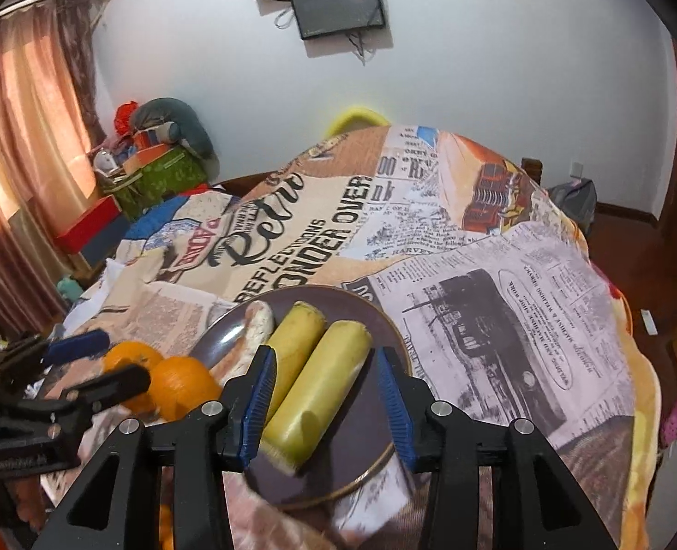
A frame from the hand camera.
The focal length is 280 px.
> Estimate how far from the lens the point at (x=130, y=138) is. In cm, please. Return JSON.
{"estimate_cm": 128.3}
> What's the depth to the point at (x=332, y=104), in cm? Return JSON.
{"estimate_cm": 125.7}
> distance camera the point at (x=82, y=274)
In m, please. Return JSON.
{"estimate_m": 0.780}
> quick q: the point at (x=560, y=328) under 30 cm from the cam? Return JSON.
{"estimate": true}
